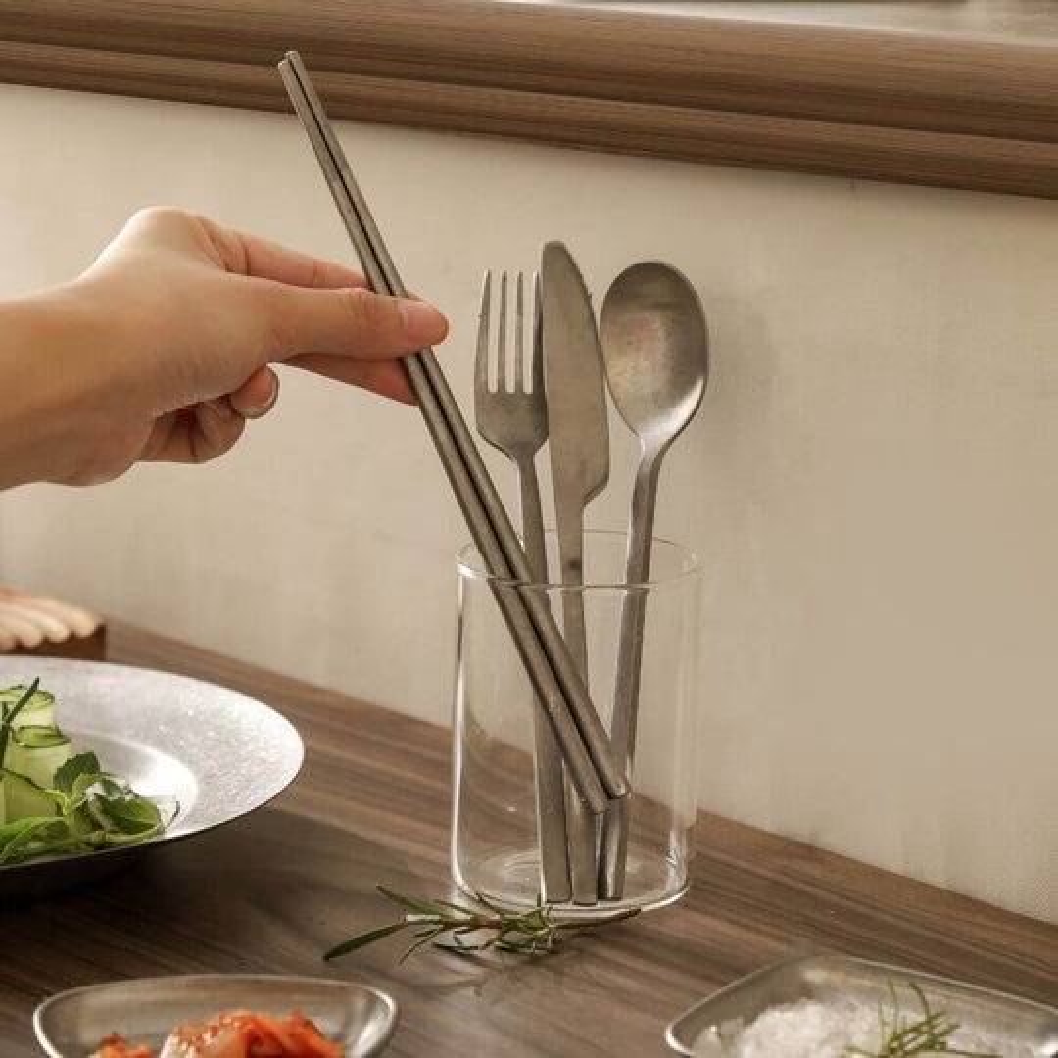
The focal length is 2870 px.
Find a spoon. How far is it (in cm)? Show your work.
Location: (653, 414)
Edges: (612, 896), (659, 267)
Apparent size = sqrt((659 - 612)^2 + (896 - 267)^2) = 631 px
True size: about 18.8 cm
Depth = focal length * true size / apparent size = 2870 * 18.8 / 631 = 85.5 cm
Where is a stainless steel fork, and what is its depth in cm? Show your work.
Location: (522, 449)
Edges: (504, 273), (557, 902)
Apparent size = sqrt((557 - 504)^2 + (902 - 273)^2) = 631 px
True size: about 18.2 cm
Depth = focal length * true size / apparent size = 2870 * 18.2 / 631 = 82.8 cm
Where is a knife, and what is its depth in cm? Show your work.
Location: (577, 484)
Edges: (559, 243), (582, 902)
Apparent size = sqrt((582 - 559)^2 + (902 - 243)^2) = 659 px
True size: about 19.0 cm
Depth = focal length * true size / apparent size = 2870 * 19.0 / 659 = 82.7 cm
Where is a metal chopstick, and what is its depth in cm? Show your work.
Location: (473, 486)
Edges: (290, 51), (602, 810)
Apparent size = sqrt((602 - 290)^2 + (810 - 51)^2) = 821 px
True size: about 22.9 cm
Depth = focal length * true size / apparent size = 2870 * 22.9 / 821 = 80.1 cm
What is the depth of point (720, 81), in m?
0.833
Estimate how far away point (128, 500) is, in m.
1.085
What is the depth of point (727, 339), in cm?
86.6
